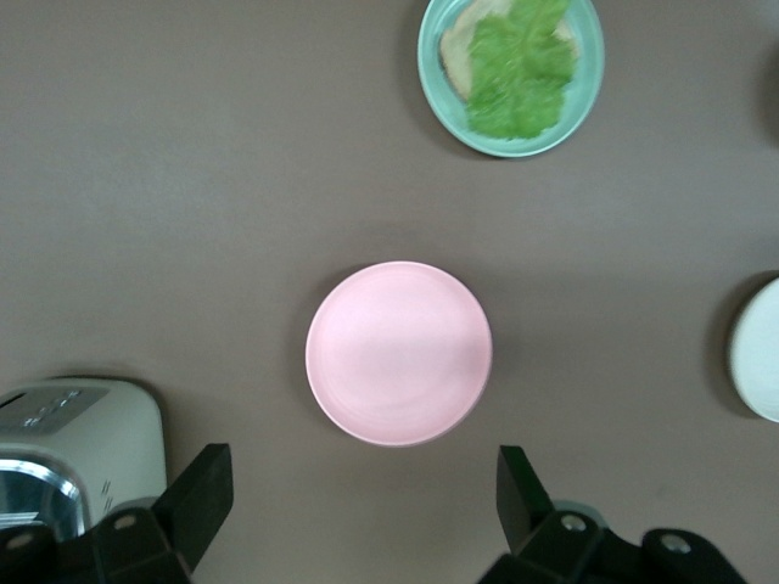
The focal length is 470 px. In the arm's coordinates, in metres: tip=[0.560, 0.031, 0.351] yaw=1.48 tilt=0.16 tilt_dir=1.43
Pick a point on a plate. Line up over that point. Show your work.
Plate: at (398, 346)
Spot straight below the gripper: (333, 326)
Error right in the image ≈ 0.070 m
Error up in the image ≈ -0.027 m
Image right, in the arm's axes = (cos(yaw), sin(yaw)) = (cos(1.48), sin(1.48)) = (0.091, 0.996)
Image up, in the arm's axes = (-sin(yaw), cos(yaw)) = (-0.996, 0.091)
Move = error right · image right + error up · image up = 0.070 · (0.091, 0.996) + (-0.027) · (-0.996, 0.091) = (0.033, 0.067) m
Goal = tip + move = (0.560, 0.031) + (0.033, 0.067) = (0.593, 0.098) m
Distance to move = √(0.033² + 0.067²) = 0.075 m
Already lined up (within 0.02 m)? 0.075 ≥ 0.02, so no
